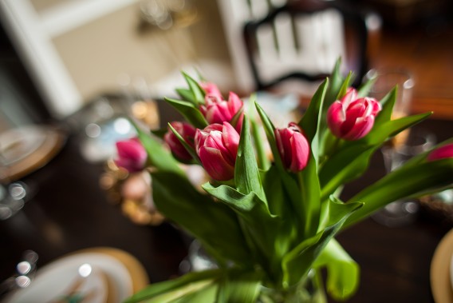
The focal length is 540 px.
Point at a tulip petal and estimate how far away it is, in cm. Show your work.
Pixel: (299, 152)
Edge pixels: (298, 171), (300, 133)
Size in the image = sqrt((300 - 298)**2 + (171 - 133)**2) = 38 px
Actual size ~ 3.7 cm
Distance = focal length * actual size / size in the image = 540 * 3.7 / 38 = 52.6 cm
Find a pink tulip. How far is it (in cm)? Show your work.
Pixel: (218, 149)
Edge pixels: (214, 124), (222, 180)
Size in the image = sqrt((222 - 214)**2 + (180 - 124)**2) = 57 px
Actual size ~ 5.4 cm
Distance = focal length * actual size / size in the image = 540 * 5.4 / 57 = 51.2 cm
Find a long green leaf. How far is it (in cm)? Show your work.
Pixel: (281, 169)
Edge pixels: (257, 103), (303, 228)
Size in the image = sqrt((303 - 257)**2 + (228 - 103)**2) = 133 px
Actual size ~ 14.1 cm
Distance = focal length * actual size / size in the image = 540 * 14.1 / 133 = 57.2 cm
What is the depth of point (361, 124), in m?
0.535
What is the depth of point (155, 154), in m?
0.649
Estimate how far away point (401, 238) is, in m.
0.833
